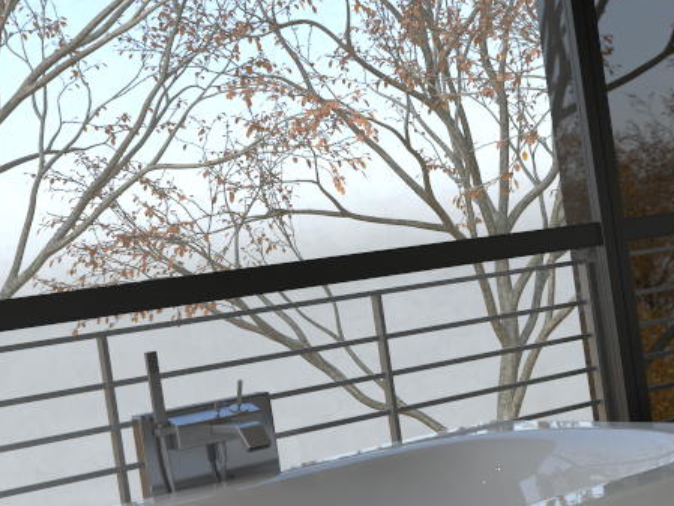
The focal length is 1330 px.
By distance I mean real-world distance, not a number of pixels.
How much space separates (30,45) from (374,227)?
179cm

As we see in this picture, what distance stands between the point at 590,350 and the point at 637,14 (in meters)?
4.55

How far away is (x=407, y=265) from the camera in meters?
4.69

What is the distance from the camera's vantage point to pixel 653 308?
16.6ft

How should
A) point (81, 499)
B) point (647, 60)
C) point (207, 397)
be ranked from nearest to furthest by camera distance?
1. point (647, 60)
2. point (81, 499)
3. point (207, 397)

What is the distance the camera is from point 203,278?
4.27 m

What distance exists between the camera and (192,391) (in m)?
5.64

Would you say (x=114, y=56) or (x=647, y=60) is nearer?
(x=647, y=60)

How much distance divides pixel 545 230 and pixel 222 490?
207 centimetres

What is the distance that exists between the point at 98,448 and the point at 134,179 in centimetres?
1130

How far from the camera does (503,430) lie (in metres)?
3.79

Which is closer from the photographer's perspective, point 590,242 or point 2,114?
point 590,242

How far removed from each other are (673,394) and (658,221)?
26.0 inches

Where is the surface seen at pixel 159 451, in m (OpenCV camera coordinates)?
(-0.47, 0.53, 3.55)

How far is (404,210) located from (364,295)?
141 cm

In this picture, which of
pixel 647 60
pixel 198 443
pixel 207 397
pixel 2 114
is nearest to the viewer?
pixel 198 443

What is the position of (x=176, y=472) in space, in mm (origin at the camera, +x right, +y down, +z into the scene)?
(-432, 590, 3571)

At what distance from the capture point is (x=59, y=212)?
18.3 ft

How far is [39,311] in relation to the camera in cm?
398

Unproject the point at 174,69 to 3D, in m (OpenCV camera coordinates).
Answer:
(-2.09, -2.36, 17.39)

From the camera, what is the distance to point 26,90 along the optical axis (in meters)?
17.0

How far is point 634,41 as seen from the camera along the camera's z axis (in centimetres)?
502

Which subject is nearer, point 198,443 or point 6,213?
point 198,443
